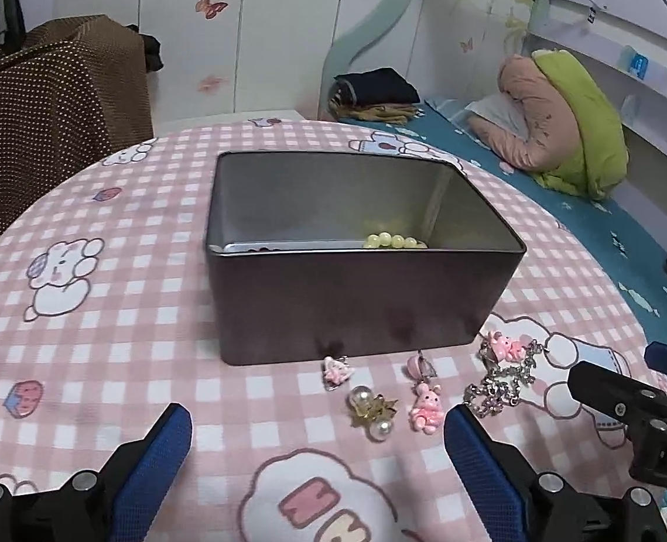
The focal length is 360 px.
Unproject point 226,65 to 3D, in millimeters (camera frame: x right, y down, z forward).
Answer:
(-413, -843, 1236)

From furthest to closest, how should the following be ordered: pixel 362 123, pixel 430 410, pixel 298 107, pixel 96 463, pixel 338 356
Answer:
pixel 298 107 → pixel 362 123 → pixel 338 356 → pixel 430 410 → pixel 96 463

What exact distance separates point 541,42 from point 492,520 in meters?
2.19

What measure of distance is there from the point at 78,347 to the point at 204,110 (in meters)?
1.43

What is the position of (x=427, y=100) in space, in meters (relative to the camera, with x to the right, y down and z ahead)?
(0.477, -0.869, 1.636)

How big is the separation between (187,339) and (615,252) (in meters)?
1.29

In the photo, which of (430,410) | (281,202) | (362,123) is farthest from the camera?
(362,123)

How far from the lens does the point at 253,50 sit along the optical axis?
1233 mm

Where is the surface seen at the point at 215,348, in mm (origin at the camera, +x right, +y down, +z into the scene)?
(-59, 38, 170)

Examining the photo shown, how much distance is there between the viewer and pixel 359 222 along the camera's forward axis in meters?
0.24

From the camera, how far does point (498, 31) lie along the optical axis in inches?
56.96

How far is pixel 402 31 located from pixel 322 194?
5.194ft

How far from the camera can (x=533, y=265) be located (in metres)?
0.27

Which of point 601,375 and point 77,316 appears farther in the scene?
point 77,316

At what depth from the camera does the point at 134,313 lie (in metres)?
0.18

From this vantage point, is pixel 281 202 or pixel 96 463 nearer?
pixel 96 463

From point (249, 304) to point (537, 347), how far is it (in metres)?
0.18

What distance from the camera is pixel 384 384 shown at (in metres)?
0.17

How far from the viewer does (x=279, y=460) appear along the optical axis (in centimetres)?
13.2

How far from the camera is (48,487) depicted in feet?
0.32

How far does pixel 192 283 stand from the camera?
201 millimetres

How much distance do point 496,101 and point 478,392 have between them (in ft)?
5.07

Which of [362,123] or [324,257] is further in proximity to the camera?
[362,123]
